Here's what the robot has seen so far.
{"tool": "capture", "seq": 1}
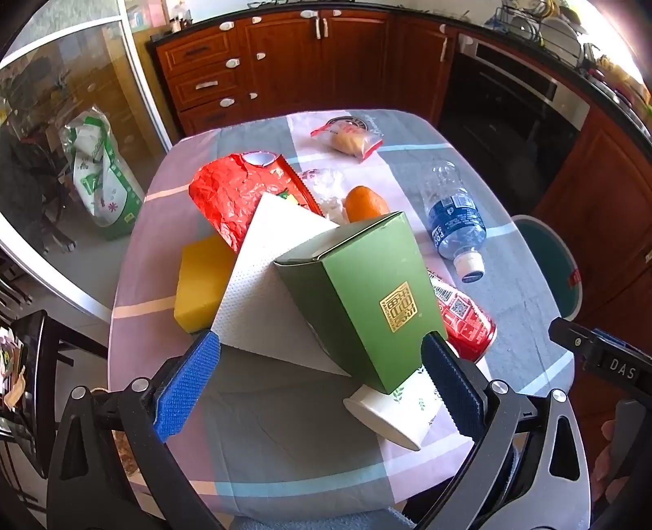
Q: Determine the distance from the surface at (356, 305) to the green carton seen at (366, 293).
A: 8 mm
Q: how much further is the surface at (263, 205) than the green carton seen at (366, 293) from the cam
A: 77 mm
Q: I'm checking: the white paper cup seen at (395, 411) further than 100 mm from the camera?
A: Yes
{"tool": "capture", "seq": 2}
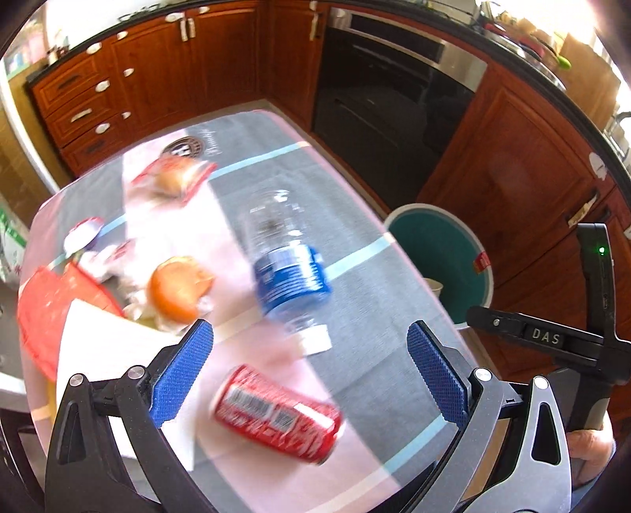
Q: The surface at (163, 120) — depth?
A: 965 mm
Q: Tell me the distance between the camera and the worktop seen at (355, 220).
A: 301 mm
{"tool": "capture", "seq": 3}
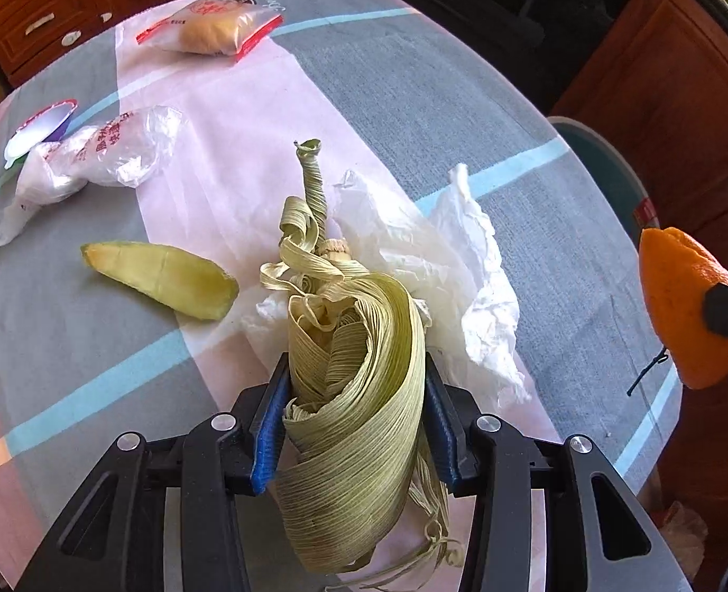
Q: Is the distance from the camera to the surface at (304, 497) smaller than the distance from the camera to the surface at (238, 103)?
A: Yes
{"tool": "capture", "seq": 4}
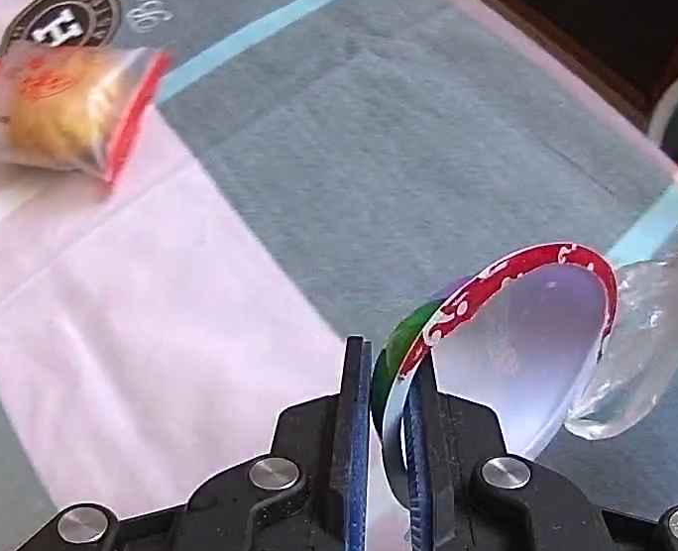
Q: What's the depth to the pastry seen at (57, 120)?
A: 245 mm
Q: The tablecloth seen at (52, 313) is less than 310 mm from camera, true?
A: Yes
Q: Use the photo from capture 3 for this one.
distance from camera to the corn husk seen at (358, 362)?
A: 91 mm
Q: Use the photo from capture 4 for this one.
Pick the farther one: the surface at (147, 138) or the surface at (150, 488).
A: The surface at (147, 138)
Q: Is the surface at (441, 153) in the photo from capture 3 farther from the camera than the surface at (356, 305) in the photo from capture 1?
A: Yes
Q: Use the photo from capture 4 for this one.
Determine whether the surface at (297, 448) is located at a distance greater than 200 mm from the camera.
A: No
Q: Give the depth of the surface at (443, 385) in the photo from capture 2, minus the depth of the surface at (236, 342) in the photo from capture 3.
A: -60 mm
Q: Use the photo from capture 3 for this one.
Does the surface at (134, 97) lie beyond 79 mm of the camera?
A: Yes
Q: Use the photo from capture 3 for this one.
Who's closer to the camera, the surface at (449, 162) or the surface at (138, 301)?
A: The surface at (138, 301)
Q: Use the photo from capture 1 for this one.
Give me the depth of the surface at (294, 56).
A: 937 mm
